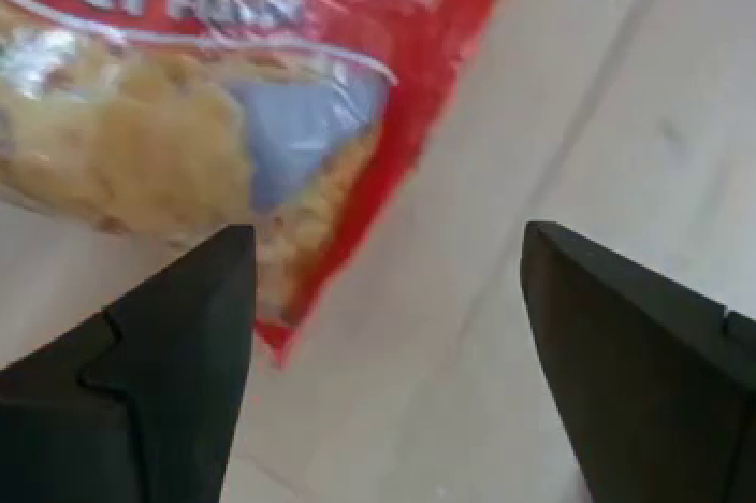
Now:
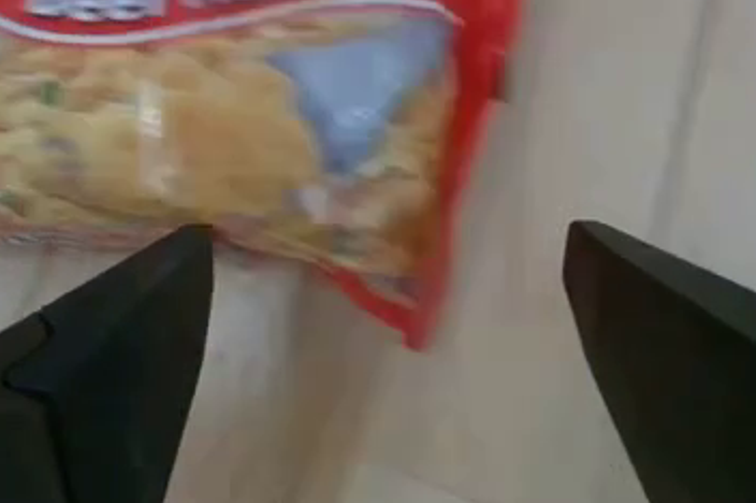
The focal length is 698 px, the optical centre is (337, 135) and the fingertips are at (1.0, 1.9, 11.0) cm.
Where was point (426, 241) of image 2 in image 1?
[313, 279]
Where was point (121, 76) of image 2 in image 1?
[79, 66]
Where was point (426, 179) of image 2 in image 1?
[331, 224]
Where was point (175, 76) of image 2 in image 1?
[136, 84]
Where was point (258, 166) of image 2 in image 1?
[195, 192]
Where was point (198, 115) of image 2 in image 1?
[151, 129]
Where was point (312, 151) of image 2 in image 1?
[246, 186]
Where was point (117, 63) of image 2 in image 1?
[77, 50]
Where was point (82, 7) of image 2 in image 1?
out of view
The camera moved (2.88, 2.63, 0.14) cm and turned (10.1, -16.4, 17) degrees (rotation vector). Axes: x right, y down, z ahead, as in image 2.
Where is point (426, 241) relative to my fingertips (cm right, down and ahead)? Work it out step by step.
Same point in image 1: (313, 279)
Lens distortion: small
Corrected for the turn = (313, 279) rotated by (-10.1, 16.4, -17) degrees = (586, 391)
Parallax in x = 586 - 426 = 160 px
Pixels from centre = 586 - 337 = 249 px
Depth = (focal length * move right - pixels from centre * move ahead) / parallax = (698 * 2.88 - 249 * 0.14) / 160 = (2010.24 - 34.86) / 160 = 1975.38 / 160 = 12.3 cm
Right of the camera = (x - centre x) * depth / focal length = (426 - 337) * 12.3 / 698 = 1.6 cm
Down from the camera = (y - centre y) * depth / focal length = (241 - 135) * 12.3 / 698 = 1.9 cm
From the fingertips = (right, down, depth) - fingertips = (1.6, 1.9, 12.3) - (1.0, 1.9, 11.0) = (0.6, 0.0, 1.3) cm
Between the fingers? maybe
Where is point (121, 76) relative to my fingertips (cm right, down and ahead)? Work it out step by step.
Same point in image 1: (79, 66)
Lens distortion: small
Corrected for the turn = (79, 66) rotated by (-10.1, 16.4, -17) degrees = (296, 234)
Parallax in x = 296 - 121 = 175 px
Pixels from centre = 296 - 337 = -41 px
Depth = (focal length * move right - pixels from centre * move ahead) / parallax = (698 * 2.88 - (-41) * 0.14) / 175 = (2010.24 - (-5.74)) / 175 = 2015.98 / 175 = 11.5 cm
Right of the camera = (x - centre x) * depth / focal length = (121 - 337) * 11.5 / 698 = -3.6 cm
Down from the camera = (y - centre y) * depth / focal length = (76 - 135) * 11.5 / 698 = -1.0 cm
From the fingertips = (right, down, depth) - fingertips = (-3.6, -1.0, 11.5) - (1.0, 1.9, 11.0) = (-4.6, -2.9, 0.5) cm
Between the fingers? no
